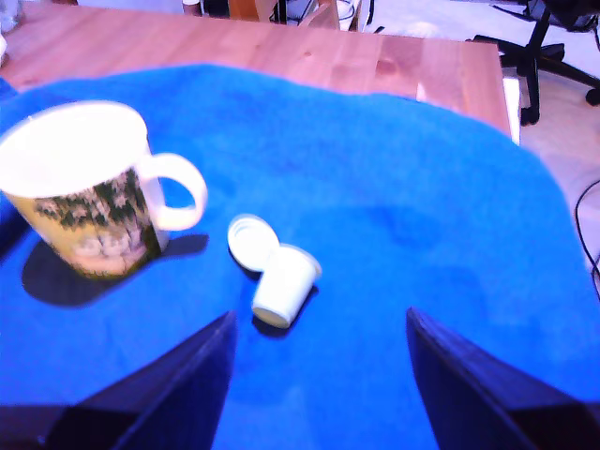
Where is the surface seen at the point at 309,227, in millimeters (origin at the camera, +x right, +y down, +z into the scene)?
(5, -1, 295)

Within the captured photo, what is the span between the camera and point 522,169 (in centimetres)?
30.9

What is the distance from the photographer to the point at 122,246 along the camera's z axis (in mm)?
251

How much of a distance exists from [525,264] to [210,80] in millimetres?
285

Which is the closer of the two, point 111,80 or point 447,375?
point 447,375

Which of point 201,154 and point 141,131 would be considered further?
point 201,154

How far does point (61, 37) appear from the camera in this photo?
0.514 metres

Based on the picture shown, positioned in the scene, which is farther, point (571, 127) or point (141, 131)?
point (571, 127)

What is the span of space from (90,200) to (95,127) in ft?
0.176

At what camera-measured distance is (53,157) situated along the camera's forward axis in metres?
0.229

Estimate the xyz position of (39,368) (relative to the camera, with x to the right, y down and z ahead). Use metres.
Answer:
(-0.139, 0.074, 0.224)

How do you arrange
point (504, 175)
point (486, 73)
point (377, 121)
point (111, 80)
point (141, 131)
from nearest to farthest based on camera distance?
point (141, 131) → point (504, 175) → point (377, 121) → point (111, 80) → point (486, 73)

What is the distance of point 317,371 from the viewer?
226 millimetres

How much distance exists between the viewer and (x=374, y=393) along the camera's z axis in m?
0.218

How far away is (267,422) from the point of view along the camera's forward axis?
0.209 m

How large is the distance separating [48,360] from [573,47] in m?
2.375

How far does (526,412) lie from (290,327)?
7.16 inches

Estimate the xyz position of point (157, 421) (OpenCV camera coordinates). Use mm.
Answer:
(-27, 36, 79)

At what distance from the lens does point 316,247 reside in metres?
0.284

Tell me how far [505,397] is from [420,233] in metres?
0.211

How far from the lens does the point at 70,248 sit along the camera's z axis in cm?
24.1

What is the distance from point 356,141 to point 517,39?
2.192 meters

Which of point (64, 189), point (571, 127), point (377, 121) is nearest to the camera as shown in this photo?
point (64, 189)
